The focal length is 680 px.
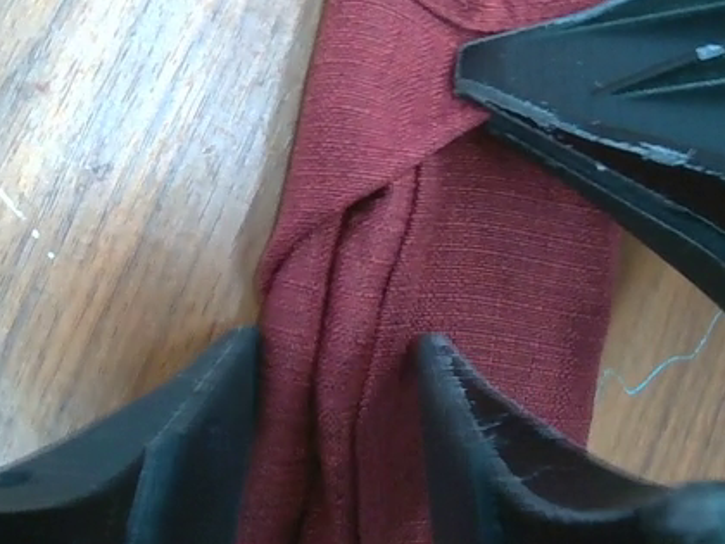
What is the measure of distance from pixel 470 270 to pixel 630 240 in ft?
0.197

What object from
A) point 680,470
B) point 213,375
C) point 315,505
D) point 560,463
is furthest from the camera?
point 680,470

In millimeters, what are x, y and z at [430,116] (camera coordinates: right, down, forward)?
(15, -35, 149)

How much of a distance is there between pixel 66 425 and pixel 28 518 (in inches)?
4.05

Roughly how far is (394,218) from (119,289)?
6.2cm

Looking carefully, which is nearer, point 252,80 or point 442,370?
point 442,370

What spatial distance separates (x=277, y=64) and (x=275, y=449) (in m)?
0.087

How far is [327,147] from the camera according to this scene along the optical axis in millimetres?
145

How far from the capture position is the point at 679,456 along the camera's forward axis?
19.8 cm

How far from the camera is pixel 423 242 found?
155mm

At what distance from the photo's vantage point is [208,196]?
0.150 meters

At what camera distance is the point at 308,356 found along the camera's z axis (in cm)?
15.0

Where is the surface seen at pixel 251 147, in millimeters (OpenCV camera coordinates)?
(-25, -28, 152)

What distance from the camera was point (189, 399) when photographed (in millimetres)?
102

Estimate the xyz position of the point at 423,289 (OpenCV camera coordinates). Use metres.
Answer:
(0.014, 0.004, 0.156)

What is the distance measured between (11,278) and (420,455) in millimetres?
95

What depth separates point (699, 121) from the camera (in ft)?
0.381

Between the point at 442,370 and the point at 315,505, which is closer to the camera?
the point at 442,370

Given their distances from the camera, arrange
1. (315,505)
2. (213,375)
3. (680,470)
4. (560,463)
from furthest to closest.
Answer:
(680,470) > (315,505) > (213,375) > (560,463)

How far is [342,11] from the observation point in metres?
0.148

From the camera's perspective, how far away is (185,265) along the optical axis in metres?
0.149

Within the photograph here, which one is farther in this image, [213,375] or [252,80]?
[252,80]

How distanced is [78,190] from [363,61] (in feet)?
0.220
